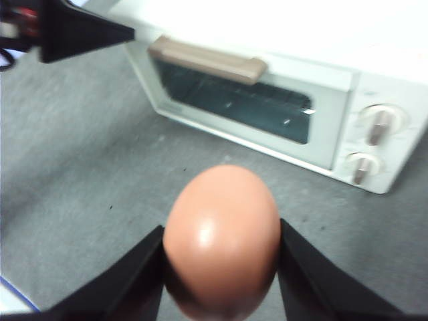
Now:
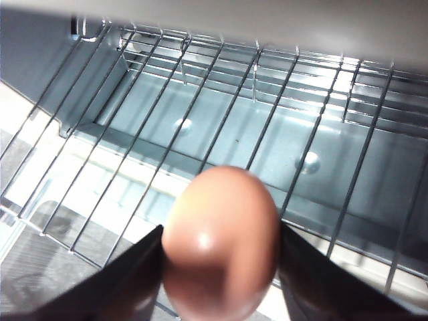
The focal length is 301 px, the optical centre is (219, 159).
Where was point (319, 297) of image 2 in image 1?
on the gripper
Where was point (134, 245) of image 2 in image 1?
on the gripper
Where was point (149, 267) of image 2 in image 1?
on the gripper
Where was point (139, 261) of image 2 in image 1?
on the gripper
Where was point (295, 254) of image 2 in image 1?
on the gripper
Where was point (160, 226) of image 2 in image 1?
on the gripper
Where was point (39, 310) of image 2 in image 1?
on the gripper
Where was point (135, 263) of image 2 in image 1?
on the gripper
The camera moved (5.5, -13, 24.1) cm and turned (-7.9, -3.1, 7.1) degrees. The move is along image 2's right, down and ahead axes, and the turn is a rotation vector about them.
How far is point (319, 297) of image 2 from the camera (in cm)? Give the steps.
In image 1: it moves with the camera, so can't triangulate
Depth by eye ~ 7.6 cm
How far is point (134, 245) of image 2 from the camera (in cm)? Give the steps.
In image 1: it moves with the camera, so can't triangulate
Depth by eye ~ 10.0 cm
